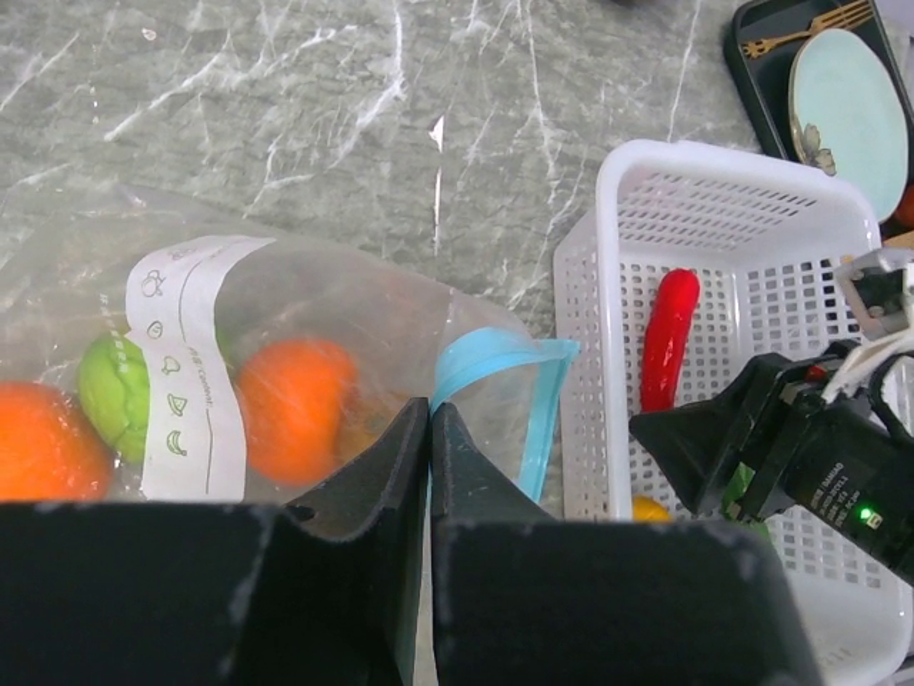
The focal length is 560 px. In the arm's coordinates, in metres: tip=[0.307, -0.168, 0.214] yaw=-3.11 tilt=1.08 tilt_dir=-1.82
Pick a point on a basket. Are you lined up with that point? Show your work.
Basket: at (763, 227)
Spot straight below the gripper: (321, 415)
Gap right in the picture ≈ 0.326 m
Gap up in the picture ≈ 0.145 m
Picture right, in the arm's axes = (cos(yaw), sin(yaw)) = (cos(-3.11), sin(-3.11)) = (-1.000, -0.032)
Picture up, in the arm's axes = (-sin(yaw), cos(yaw)) = (0.032, -1.000)
Move = gap right * picture right + gap up * picture up = 0.326 * (-1.000, -0.032) + 0.145 * (0.032, -1.000) = (-0.321, -0.155) m
Goal = tip + move = (0.307, -0.168) + (-0.321, -0.155) = (-0.014, -0.323) m
Length of the move = sqrt((-0.321)^2 + (-0.155)^2) = 0.356 m
Lined up (within 0.02 m)? 0.356 >= 0.02, so no
